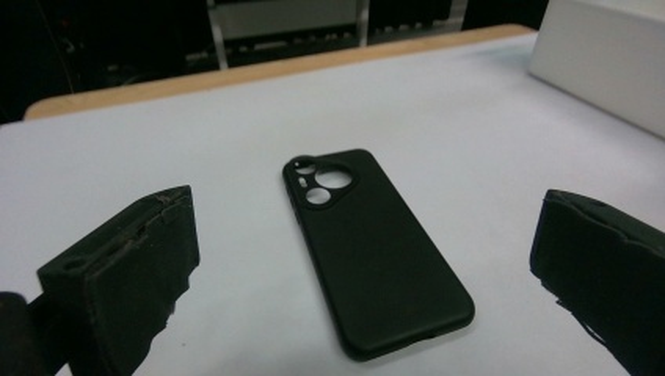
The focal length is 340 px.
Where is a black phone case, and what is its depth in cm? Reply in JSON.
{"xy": [397, 300], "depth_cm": 18.8}
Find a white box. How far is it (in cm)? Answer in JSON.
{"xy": [599, 52], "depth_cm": 35.1}
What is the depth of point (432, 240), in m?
0.22
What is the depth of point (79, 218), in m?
0.24
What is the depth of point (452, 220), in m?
0.25
